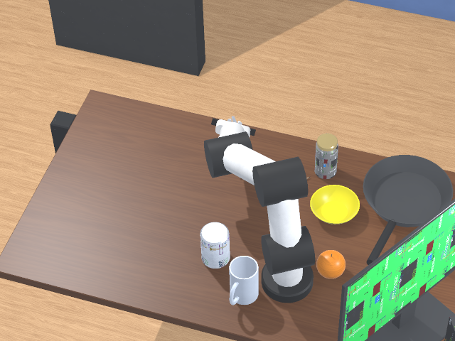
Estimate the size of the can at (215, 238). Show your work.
True size ~ 12.3 cm
Edge pixels: (215, 222), (215, 268)
Apparent size = 268 - 222 = 46 px
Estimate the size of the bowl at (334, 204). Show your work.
True size ~ 13.1 cm
Edge pixels: (310, 204), (359, 204)
Apparent size = 359 - 310 = 49 px
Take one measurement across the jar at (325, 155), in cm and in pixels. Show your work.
True size ~ 5.7 cm
Edge pixels: (316, 155), (337, 156)
Apparent size = sqrt((337 - 316)**2 + (156 - 155)**2) = 21 px
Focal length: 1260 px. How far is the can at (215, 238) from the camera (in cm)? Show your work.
Distance from the camera = focal length * true size / apparent size = 1260 * 12.3 / 46 = 336.9 cm
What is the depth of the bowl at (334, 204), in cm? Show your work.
Distance from the camera = focal length * true size / apparent size = 1260 * 13.1 / 49 = 336.9 cm
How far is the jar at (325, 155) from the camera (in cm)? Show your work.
Distance from the camera = focal length * true size / apparent size = 1260 * 5.7 / 21 = 342.0 cm
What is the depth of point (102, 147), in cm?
354.9
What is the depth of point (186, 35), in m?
4.755
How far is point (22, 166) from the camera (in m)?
4.629
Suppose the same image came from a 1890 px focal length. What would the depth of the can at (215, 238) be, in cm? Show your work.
Distance from the camera = focal length * true size / apparent size = 1890 * 12.3 / 46 = 505.4 cm
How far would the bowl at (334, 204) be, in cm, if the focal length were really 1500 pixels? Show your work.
Distance from the camera = focal length * true size / apparent size = 1500 * 13.1 / 49 = 401.0 cm
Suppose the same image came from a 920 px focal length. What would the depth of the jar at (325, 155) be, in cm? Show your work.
Distance from the camera = focal length * true size / apparent size = 920 * 5.7 / 21 = 249.7 cm
